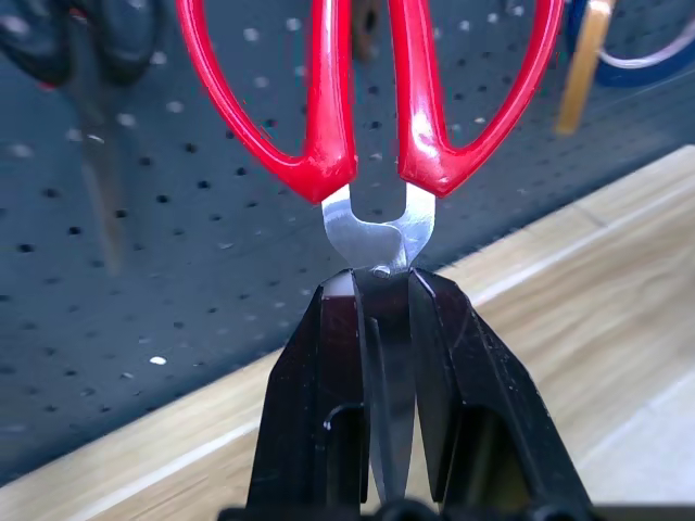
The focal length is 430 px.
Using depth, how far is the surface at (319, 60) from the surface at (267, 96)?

That's roughly 16 cm.

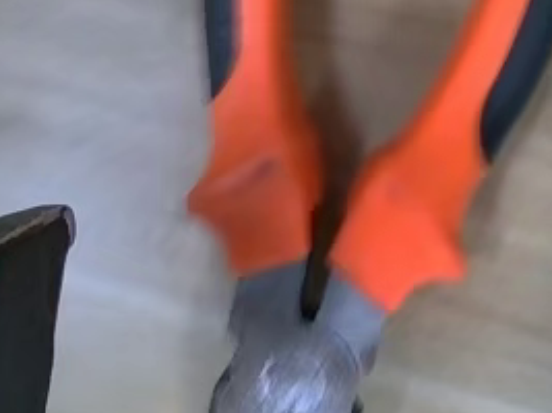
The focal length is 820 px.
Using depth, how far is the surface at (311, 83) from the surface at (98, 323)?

That's roughly 6 cm.

